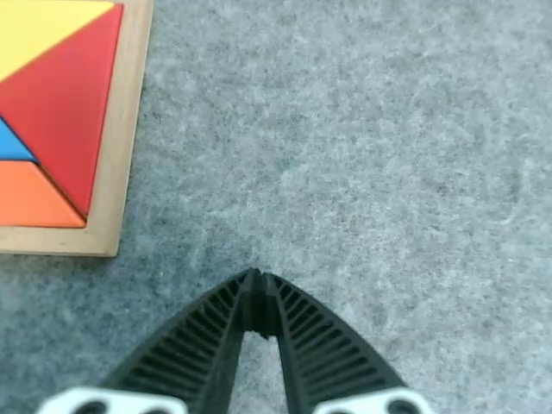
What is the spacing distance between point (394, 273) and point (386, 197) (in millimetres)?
31

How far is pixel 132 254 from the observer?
0.492 ft

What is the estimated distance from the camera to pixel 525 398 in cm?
14.0

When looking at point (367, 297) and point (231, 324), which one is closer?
point (231, 324)

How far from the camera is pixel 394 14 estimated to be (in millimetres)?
186

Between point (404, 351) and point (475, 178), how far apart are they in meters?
0.08

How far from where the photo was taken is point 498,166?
0.16 metres

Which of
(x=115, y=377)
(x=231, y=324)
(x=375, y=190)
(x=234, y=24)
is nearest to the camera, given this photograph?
(x=115, y=377)

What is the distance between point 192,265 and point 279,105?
77 mm

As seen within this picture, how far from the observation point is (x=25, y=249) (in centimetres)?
14.1

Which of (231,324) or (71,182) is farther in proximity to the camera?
(71,182)

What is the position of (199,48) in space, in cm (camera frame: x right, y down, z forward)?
(-3.9, -7.2, 17.7)

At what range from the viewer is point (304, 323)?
0.10 metres

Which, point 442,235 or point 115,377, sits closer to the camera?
point 115,377

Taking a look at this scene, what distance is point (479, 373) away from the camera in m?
0.14

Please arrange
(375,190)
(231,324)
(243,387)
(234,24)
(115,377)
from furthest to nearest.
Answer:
1. (234,24)
2. (375,190)
3. (243,387)
4. (231,324)
5. (115,377)

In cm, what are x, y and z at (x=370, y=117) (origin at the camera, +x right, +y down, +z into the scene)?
(3.7, -3.9, 16.9)

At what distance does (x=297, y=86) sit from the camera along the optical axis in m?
0.17

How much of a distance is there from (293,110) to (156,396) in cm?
12.5

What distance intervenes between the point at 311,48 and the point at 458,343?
0.14 metres

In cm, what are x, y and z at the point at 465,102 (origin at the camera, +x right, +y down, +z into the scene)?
(7.9, -4.6, 17.3)

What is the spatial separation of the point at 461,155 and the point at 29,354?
184mm

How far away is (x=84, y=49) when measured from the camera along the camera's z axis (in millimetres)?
163
